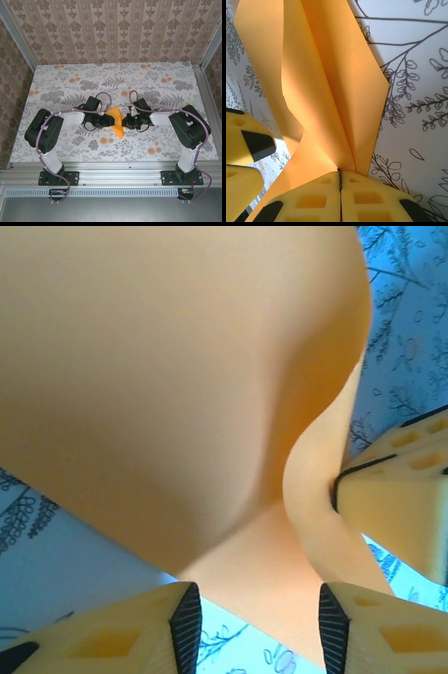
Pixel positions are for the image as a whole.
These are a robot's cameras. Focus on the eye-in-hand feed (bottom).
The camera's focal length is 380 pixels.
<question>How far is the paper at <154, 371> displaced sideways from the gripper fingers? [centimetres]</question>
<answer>2.4 left</answer>
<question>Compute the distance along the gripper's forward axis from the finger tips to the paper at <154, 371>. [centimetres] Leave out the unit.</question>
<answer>1.6</answer>
